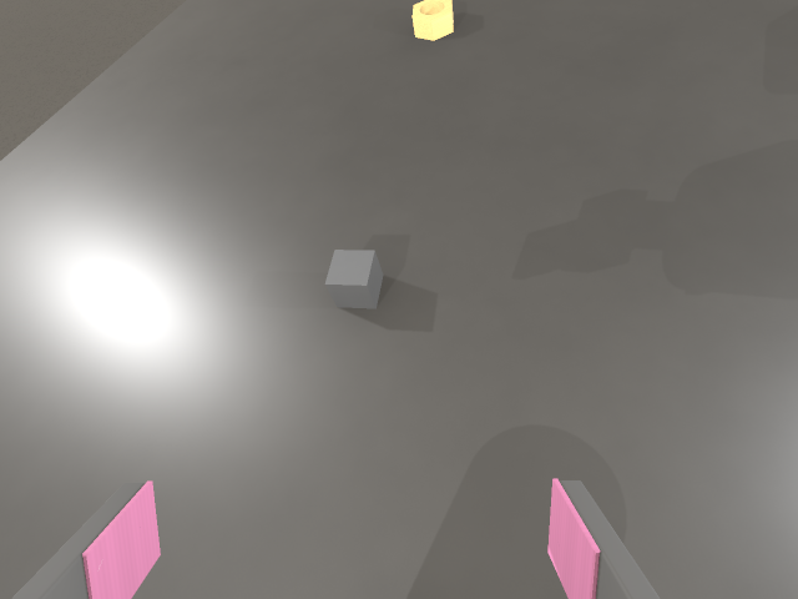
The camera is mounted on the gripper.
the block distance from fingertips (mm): 196
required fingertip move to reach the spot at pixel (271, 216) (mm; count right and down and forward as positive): (-88, -64, +286)
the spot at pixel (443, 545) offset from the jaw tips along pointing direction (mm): 104
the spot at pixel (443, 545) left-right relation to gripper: right
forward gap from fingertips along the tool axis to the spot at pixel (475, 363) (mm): 168
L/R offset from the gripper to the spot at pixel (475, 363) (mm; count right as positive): +57
